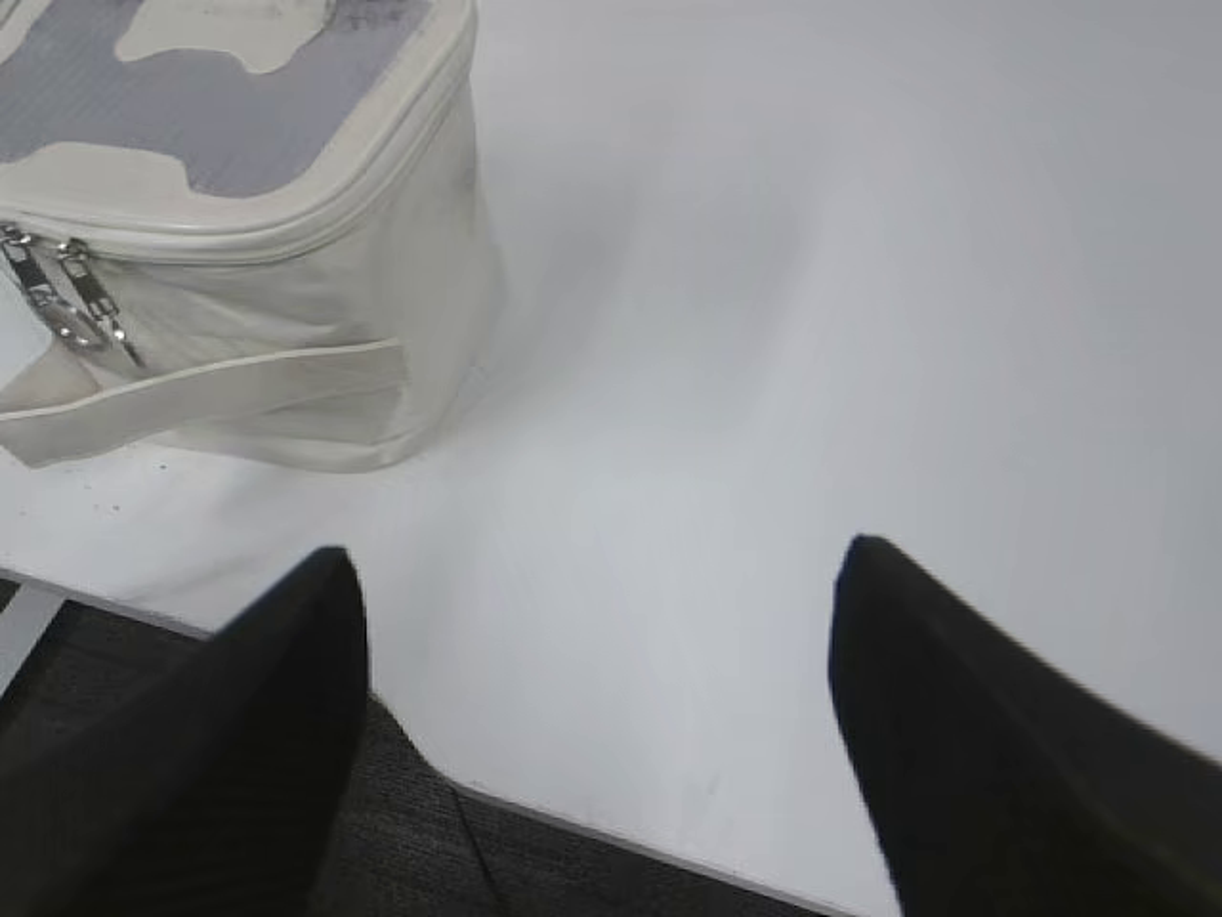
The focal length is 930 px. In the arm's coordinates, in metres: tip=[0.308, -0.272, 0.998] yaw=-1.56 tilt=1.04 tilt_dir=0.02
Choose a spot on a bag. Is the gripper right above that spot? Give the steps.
Bag: pixel (249, 249)
Spot straight below the gripper: (617, 901)
Gap right in the picture: about -0.104 m
Gap up in the picture: about 0.158 m
Picture right, in the arm's axes = (cos(yaw), sin(yaw)) = (cos(-1.56), sin(-1.56)) = (0.011, -1.000)
Picture up, in the arm's axes = (-sin(yaw), cos(yaw)) = (1.000, 0.011)
Move = gap right * picture right + gap up * picture up = -0.104 * (0.011, -1.000) + 0.158 * (1.000, 0.011) = (0.157, 0.106) m
Goal = tip + move = (0.308, -0.272) + (0.157, 0.106) = (0.465, -0.166) m
Distance to move = sqrt(0.157^2 + 0.106^2) = 0.189 m
Lined up (within 0.02 m)? 0.189 >= 0.02, so no
